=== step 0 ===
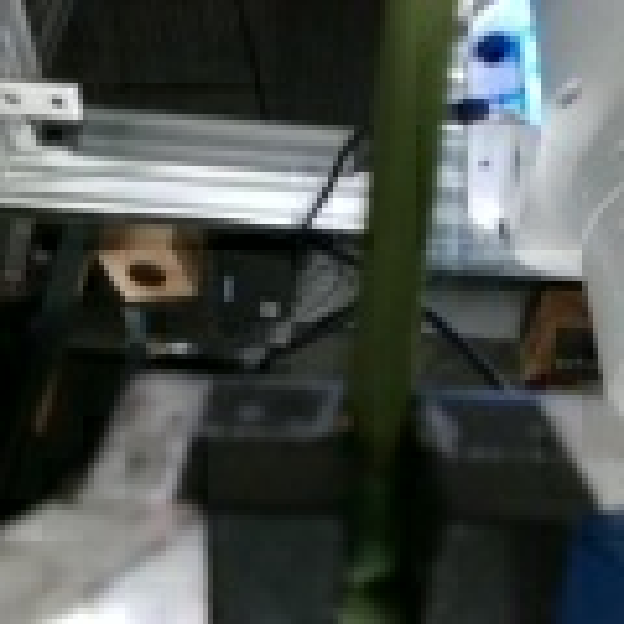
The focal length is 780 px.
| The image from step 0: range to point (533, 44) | 36.0 cm. |
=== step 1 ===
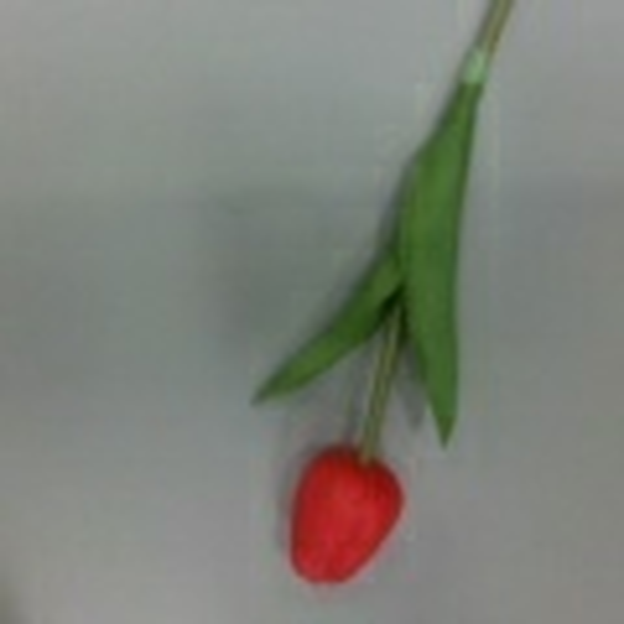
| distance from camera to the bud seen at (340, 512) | 24.9 cm. |
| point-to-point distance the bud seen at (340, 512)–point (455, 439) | 5.1 cm. |
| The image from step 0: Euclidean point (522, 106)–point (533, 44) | 3.3 cm. |
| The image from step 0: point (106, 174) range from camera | 53.3 cm. |
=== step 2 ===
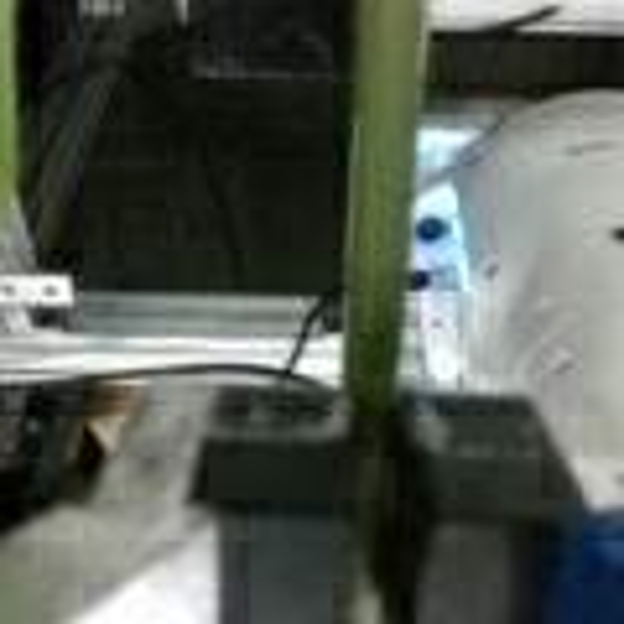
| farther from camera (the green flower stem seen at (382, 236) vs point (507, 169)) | Point (507, 169). |
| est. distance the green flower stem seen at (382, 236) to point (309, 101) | 148.7 cm. |
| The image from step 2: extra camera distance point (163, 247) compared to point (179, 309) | 95.7 cm. |
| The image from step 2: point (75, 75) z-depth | 85.8 cm. |
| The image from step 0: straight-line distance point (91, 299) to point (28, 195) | 136.5 cm. |
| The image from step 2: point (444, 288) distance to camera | 45.0 cm. |
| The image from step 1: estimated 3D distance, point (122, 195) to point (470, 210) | 11.1 cm. |
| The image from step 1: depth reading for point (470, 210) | 25.3 cm. |
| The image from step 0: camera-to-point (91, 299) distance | 186.5 cm. |
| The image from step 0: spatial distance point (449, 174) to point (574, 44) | 15.6 cm. |
